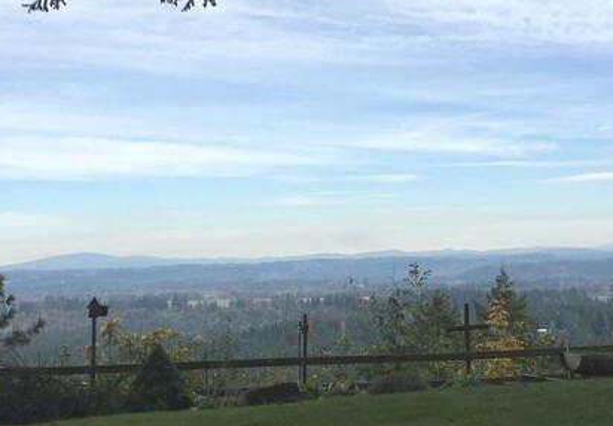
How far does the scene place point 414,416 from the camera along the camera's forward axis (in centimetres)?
1089

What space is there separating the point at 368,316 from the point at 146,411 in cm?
733

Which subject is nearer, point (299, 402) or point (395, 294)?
point (299, 402)

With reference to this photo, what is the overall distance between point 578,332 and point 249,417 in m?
44.0

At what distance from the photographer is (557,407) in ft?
35.3

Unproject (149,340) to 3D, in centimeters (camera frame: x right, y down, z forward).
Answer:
(-327, 265, 1688)

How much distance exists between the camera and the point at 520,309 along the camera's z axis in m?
39.8

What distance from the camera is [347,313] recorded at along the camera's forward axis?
77.9 feet

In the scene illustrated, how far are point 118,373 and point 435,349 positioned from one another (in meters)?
7.36

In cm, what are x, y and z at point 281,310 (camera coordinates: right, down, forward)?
(-169, 677, 5598)

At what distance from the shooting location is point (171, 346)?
711 inches

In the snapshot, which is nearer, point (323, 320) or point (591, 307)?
point (323, 320)

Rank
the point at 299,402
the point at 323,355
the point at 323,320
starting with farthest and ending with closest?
the point at 323,320, the point at 323,355, the point at 299,402

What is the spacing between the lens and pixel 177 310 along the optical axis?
185 feet

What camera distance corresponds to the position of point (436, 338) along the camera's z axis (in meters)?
18.6

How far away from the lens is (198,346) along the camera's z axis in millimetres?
17389

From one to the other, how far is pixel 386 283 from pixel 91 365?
959 cm

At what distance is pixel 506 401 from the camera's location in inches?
460

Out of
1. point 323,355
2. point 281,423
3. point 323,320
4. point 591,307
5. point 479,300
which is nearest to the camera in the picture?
point 281,423

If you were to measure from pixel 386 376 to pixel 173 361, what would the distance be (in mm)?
4044

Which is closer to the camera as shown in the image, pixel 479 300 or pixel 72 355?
pixel 72 355

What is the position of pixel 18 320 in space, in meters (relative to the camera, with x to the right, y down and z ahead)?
(-6.25, 2.33, 17.63)

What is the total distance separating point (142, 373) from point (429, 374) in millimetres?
5793
